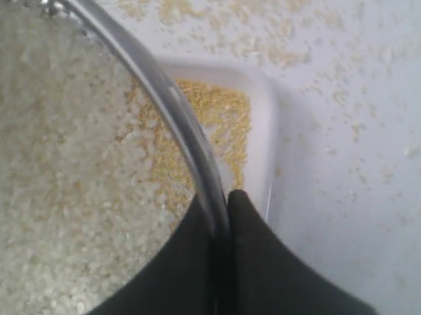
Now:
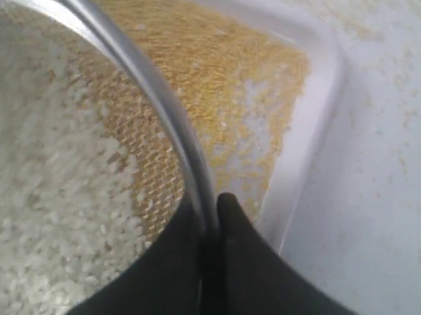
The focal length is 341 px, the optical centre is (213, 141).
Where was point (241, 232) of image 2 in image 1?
on the gripper
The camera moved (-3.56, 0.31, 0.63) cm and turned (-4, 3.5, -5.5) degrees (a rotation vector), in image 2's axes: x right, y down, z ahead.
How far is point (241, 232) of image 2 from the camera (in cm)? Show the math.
Match in image 1: it moves with the camera, so can't triangulate
Depth by eye ≈ 9.6 cm
